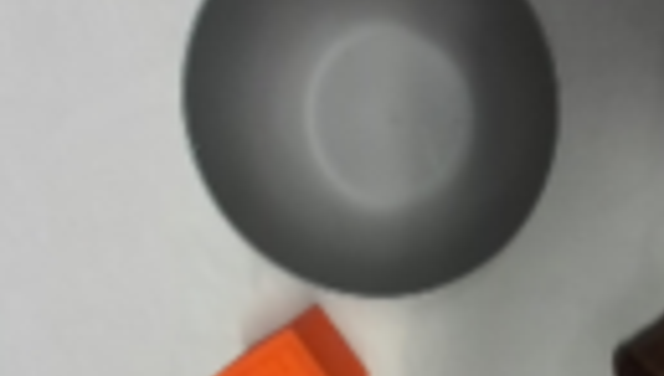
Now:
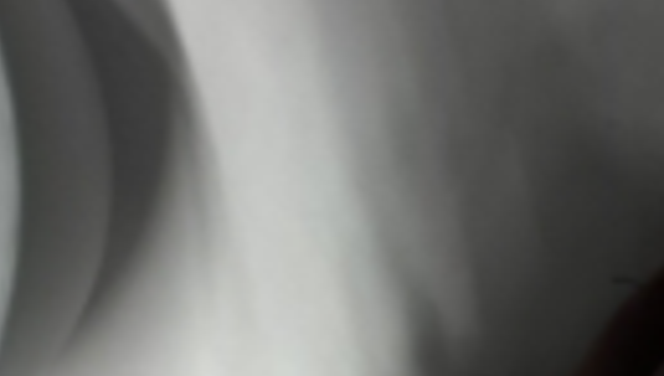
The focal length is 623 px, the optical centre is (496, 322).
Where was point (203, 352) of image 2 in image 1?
[500, 259]
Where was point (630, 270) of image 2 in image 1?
out of view
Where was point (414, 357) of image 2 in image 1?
[594, 290]
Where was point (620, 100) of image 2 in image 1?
out of view
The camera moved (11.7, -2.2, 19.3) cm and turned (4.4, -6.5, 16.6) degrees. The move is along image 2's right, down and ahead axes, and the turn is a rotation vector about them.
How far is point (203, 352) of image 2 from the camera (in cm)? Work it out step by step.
Same point in image 1: (500, 259)
Lens distortion: small
Without the rotation = (500, 259) rotated by (-4.4, 6.5, -16.6) degrees = (559, 298)
Disparity in x = 559 - 203 = 356 px
Pixels from centre = 559 - 496 = 63 px
Depth = (focal length * move right - pixels from centre * move ahead) / disparity = (623 * 11.7 - 63 * 19.3) / 356 = (7289.1 - 1215.9) / 356 = 6073.2 / 356 = 17.1 cm
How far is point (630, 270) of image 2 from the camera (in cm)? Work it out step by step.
Same point in image 1: out of view, so can't triangulate
Estimated depth: about 15.9 cm
